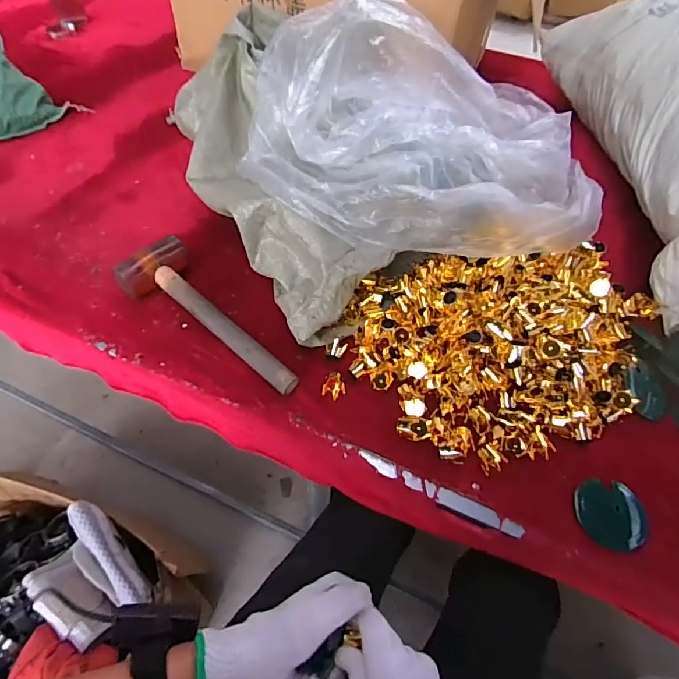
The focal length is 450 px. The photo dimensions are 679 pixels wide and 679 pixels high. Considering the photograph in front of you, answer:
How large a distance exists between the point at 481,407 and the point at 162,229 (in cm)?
58.9

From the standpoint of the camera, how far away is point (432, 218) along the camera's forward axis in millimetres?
578

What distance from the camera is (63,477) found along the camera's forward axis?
1273 millimetres

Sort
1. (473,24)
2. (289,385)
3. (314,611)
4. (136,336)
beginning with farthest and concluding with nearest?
(473,24)
(136,336)
(289,385)
(314,611)

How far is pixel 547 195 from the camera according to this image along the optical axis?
0.73 meters

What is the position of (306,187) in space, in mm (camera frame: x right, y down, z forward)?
(-46, -209, 618)

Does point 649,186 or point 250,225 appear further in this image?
point 649,186

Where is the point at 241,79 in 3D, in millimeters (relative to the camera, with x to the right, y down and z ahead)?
(-173, -459, 792)

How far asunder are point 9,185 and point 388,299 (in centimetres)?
72.5

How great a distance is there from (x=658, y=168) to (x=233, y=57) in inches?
28.59

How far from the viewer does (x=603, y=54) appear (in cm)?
89.1

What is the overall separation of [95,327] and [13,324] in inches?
5.81

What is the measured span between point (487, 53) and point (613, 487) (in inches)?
42.65

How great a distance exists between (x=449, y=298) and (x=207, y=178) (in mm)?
448

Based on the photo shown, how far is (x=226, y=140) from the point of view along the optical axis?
762 mm

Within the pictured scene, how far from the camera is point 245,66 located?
0.78 m

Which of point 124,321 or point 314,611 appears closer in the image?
point 314,611

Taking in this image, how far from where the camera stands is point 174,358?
23.59 inches

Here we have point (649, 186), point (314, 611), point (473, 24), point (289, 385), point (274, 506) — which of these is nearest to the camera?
point (314, 611)

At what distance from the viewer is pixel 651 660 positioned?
862 millimetres

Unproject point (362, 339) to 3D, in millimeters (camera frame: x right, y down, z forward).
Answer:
(31, 0, 604)

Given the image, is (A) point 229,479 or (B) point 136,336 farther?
(A) point 229,479

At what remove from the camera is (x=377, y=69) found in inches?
23.58
